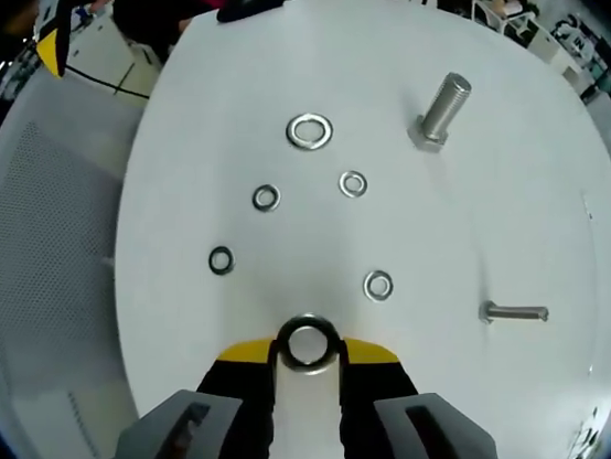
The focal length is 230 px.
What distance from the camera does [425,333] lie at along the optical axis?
0.129m

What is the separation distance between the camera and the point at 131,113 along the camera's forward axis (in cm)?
19.1

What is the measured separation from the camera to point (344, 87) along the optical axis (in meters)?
0.184

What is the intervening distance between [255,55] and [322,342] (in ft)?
0.923

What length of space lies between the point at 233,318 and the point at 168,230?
8.3 cm

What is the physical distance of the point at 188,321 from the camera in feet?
0.451

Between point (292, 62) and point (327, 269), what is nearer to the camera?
point (327, 269)

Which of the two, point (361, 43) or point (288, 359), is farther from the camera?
point (361, 43)

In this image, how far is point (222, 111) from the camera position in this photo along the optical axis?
18.2 centimetres

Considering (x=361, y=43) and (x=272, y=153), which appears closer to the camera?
(x=272, y=153)

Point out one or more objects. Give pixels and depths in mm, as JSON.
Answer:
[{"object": "large bolt", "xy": [440, 106], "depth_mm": 126}, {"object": "large washer", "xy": [308, 320], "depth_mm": 127}]

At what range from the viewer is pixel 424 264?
5.57 inches

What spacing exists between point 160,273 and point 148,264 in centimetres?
1.5

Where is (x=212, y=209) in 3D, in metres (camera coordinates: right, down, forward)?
(-0.066, -0.015, 0.157)

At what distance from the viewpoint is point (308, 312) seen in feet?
0.450

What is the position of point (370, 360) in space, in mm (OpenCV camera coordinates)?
(27, 53, 83)

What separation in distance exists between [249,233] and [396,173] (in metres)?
0.112

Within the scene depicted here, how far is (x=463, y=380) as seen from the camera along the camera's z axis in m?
0.117
